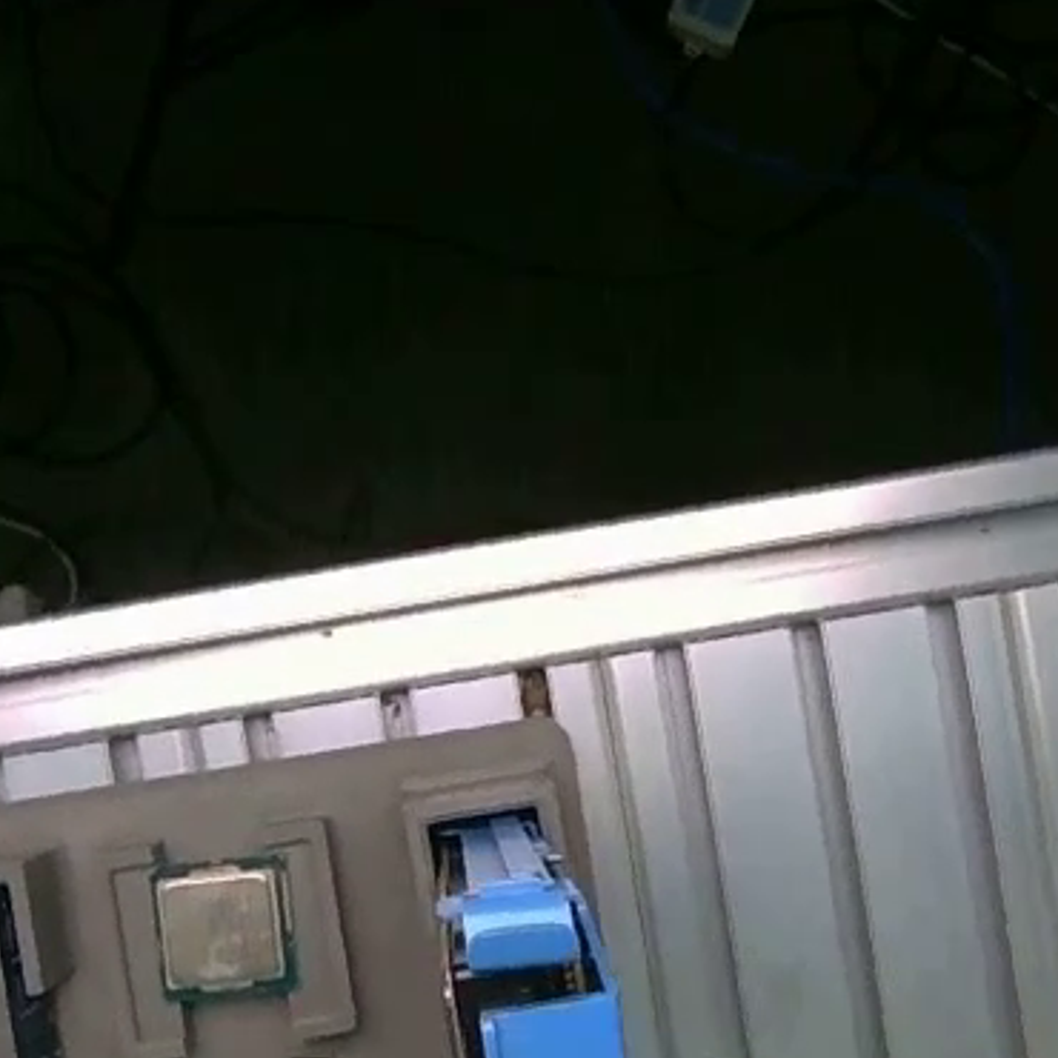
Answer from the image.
Input: How wide does the processor chip measure, in cm?
Output: 3.4 cm wide.
Input: The processor chip — depth, in cm?
Output: Its depth is about 30.5 cm.
